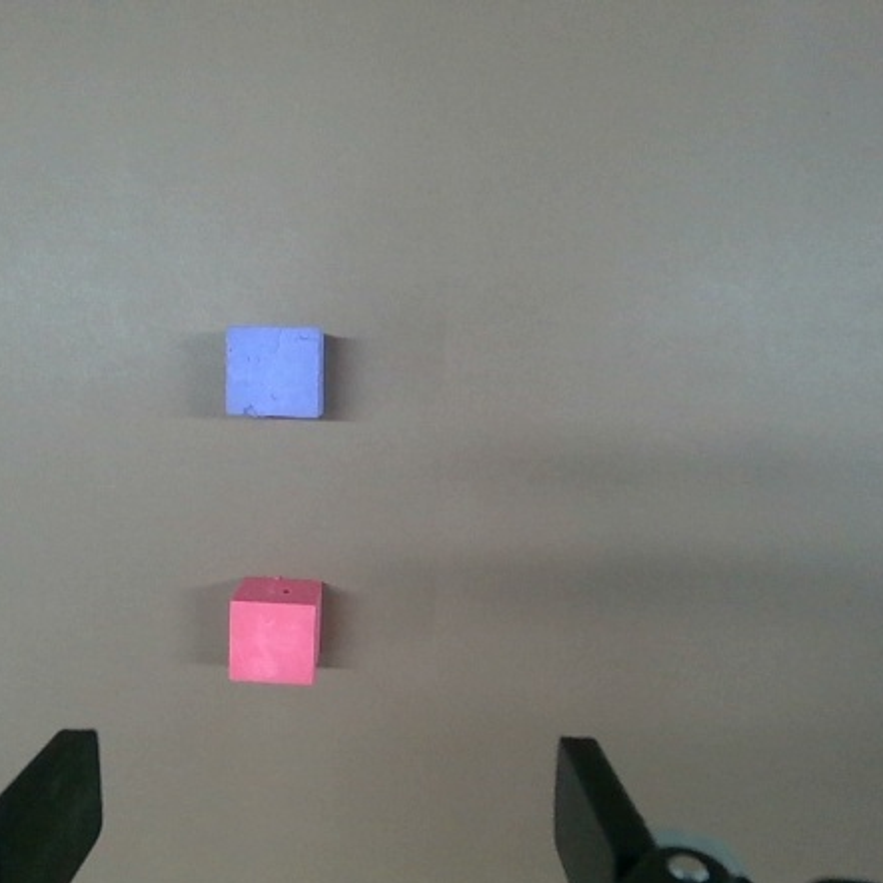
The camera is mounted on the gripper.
From the point of view of a person staring straight into this camera, is the pinkish-red block at (276, 614) toward their right or left?
1) right
2) left
1)
Of the two sideways gaps around the purple block at (272, 360), is the gap to the left border the smaller one?
1) no
2) yes
2)
